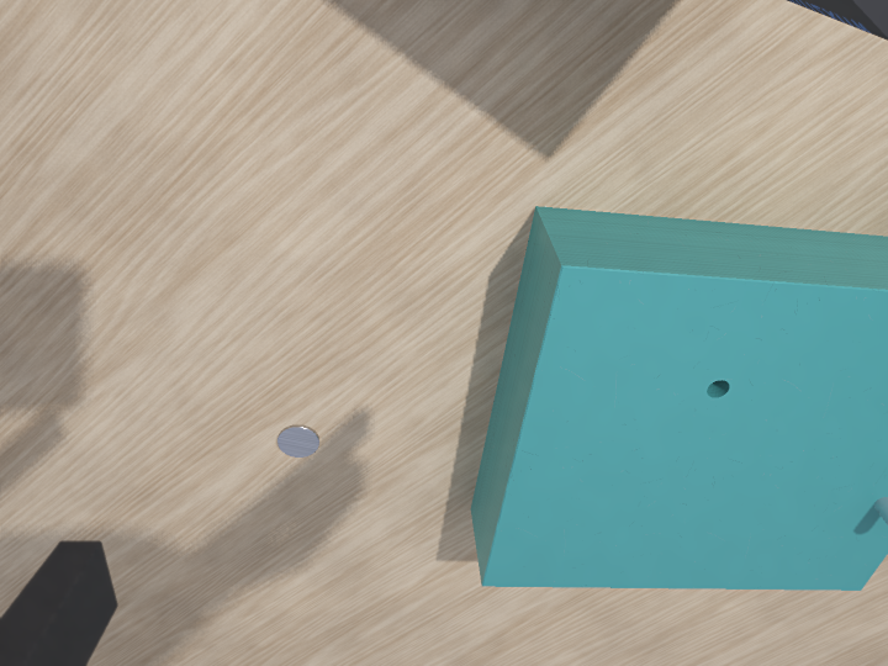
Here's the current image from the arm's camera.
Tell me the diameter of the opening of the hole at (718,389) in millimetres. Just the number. 9
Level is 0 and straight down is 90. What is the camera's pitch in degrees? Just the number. 55
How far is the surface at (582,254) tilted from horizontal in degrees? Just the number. 90
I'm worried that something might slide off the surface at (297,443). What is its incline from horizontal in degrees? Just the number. 0
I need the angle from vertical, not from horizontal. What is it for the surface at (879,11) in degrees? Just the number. 90
